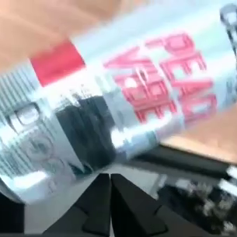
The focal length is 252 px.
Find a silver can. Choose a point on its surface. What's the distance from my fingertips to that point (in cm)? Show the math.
Where the fingertips would meet: at (110, 184), depth ~ 10.9 cm
Silver can: at (106, 117), depth ~ 8.9 cm
Ahead = object depth - fingertip depth = 8.9 - 10.9 = -2.0 cm
Right of the fingertips ~ -0.3 cm
Down from the fingertips ~ -2.7 cm
Total distance = sqrt(ahead**2 + right**2 + down**2) = sqrt((-2.0)**2 + (-0.3)**2 + (-2.7)**2) = 3.4 cm
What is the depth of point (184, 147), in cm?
17.8
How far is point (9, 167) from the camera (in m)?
0.090
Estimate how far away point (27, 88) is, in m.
0.087
